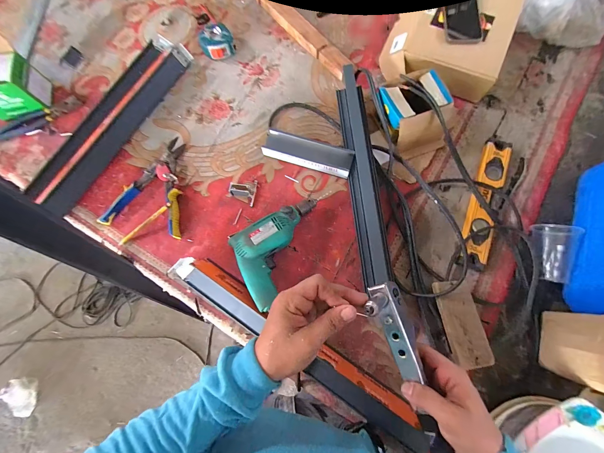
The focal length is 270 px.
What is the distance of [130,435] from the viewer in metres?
0.26

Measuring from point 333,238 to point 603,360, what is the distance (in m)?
0.43

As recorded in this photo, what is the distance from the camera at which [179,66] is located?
66.5 cm

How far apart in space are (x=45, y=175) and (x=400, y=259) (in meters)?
0.74

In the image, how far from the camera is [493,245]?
553 mm

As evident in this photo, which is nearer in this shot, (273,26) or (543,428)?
(543,428)

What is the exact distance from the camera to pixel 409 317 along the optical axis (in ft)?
1.67

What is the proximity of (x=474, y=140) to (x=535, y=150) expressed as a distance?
0.13m

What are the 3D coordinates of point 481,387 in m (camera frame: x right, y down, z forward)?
(0.320, 0.286, 0.483)

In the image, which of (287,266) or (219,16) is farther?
(219,16)

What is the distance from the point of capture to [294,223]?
20.83 inches

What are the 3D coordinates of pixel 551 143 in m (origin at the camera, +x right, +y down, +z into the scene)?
(0.559, -0.186, 0.609)

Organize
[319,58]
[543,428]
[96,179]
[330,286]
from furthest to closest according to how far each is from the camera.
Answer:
[319,58], [96,179], [543,428], [330,286]

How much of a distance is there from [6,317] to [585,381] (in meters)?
2.04

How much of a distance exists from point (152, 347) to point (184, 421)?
1193 mm

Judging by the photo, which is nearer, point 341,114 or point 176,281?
point 176,281

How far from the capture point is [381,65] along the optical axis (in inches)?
25.62

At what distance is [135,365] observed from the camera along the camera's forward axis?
3.987ft

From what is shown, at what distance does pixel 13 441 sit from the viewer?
3.766ft

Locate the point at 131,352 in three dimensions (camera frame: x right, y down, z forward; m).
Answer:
(-0.769, 0.567, 1.223)

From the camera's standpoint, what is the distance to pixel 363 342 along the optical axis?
0.50 meters

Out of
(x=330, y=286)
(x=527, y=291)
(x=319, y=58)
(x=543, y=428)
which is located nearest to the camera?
(x=330, y=286)

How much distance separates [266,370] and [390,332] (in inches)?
6.03
